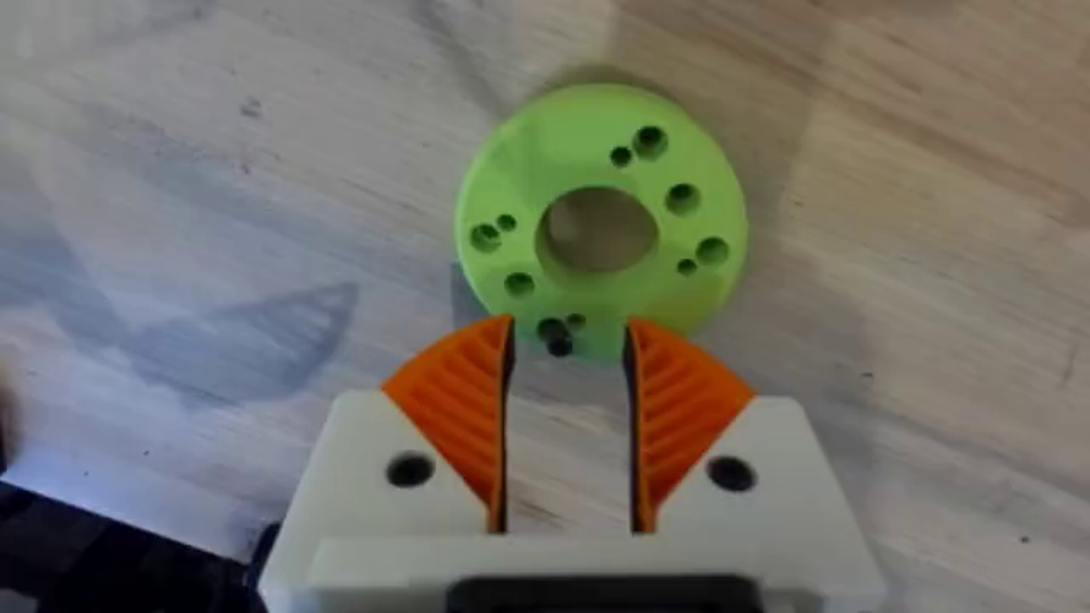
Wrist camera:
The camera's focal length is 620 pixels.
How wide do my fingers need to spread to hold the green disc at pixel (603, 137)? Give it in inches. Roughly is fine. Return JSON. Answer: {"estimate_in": 4}
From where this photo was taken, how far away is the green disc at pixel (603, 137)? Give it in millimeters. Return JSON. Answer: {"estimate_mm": 173}
